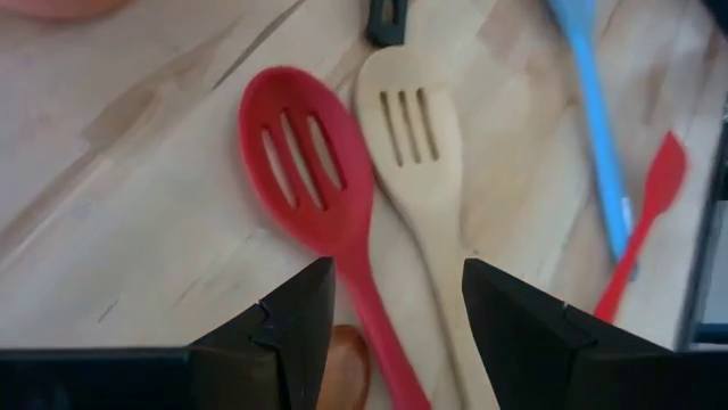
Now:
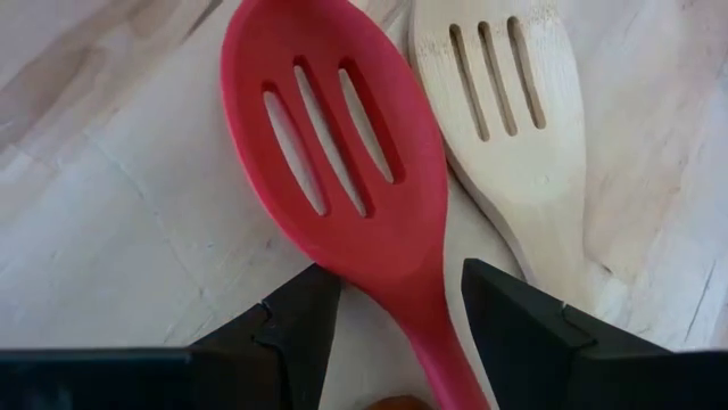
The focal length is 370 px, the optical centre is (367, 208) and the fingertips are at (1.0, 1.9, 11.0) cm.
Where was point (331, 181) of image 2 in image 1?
[301, 187]
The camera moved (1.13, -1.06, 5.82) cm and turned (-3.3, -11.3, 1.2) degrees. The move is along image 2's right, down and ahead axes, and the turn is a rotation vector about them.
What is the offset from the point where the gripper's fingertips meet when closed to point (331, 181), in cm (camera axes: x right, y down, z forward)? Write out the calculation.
Match in image 1: (301, 187)
Lens distortion: small
Corrected for the turn = (301, 187) rotated by (3.3, 11.3, -1.2) degrees = (374, 167)
Shift in x = 374 - 331 = 43 px
Pixels from centre = 374 - 367 = 7 px
Depth = (focal length * move right - pixels from centre * move ahead) / shift = (370 * 1.13 - 7 * 5.82) / 43 = (418.1 - 40.74) / 43 = 377.36 / 43 = 8.8 cm
Right of the camera = (x - centre x) * depth / focal length = (331 - 367) * 8.8 / 370 = -0.9 cm
Down from the camera = (y - centre y) * depth / focal length = (181 - 208) * 8.8 / 370 = -0.6 cm
From the fingertips = (right, down, depth) - fingertips = (-0.9, -0.6, 8.8) - (1.0, 1.9, 11.0) = (-1.9, -2.5, -2.2) cm
Would the fingertips close on that exact spot? no
